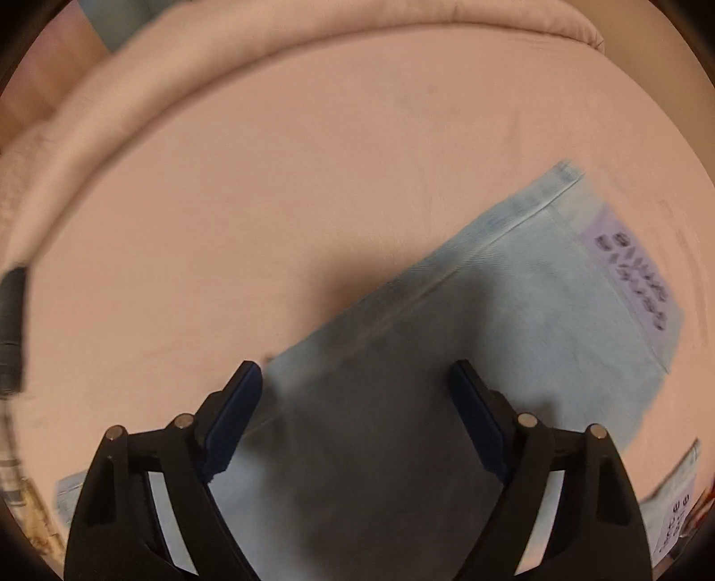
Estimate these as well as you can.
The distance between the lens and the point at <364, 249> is 0.135 m.
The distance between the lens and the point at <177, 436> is 0.061 m.
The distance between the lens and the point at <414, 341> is 0.119 m.
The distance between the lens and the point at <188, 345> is 0.135 m.
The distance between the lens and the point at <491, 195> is 0.134 m.
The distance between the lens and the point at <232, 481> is 0.109 m.
